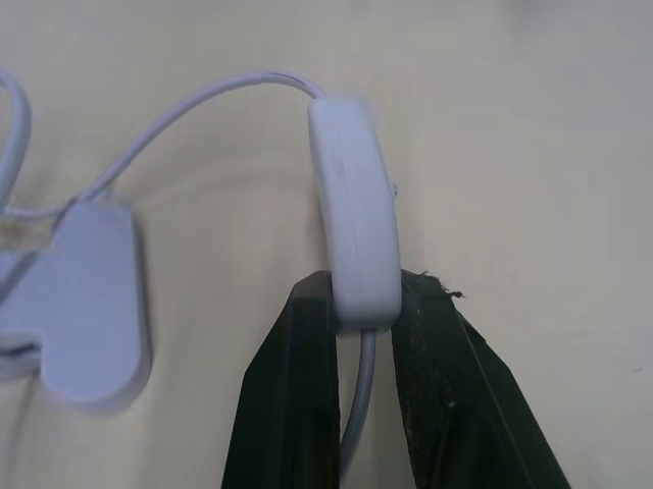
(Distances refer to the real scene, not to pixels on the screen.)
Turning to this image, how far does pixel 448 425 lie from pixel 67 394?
0.338ft

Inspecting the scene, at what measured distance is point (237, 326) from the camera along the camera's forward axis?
126mm

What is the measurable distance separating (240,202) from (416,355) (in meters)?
0.10

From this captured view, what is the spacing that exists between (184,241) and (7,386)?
71mm

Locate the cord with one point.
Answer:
(195, 100)

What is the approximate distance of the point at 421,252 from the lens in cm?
13.1

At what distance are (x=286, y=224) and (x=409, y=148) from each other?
5.5 cm

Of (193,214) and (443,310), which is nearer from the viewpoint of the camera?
(443,310)

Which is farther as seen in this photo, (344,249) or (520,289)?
(520,289)

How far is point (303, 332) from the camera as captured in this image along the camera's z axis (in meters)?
0.07

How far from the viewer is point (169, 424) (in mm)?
115

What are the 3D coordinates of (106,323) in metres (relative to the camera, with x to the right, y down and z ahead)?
(-0.065, 0.023, 0.119)

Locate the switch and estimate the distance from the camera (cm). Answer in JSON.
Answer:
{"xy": [353, 234], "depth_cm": 7.7}

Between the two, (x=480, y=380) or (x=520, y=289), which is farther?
(x=520, y=289)

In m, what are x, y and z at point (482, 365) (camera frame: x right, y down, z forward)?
(0.026, 0.020, 0.066)

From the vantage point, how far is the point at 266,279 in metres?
0.13

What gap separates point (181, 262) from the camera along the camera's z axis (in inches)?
5.56

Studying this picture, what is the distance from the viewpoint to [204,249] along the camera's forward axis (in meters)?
0.14

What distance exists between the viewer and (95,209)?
0.451 feet
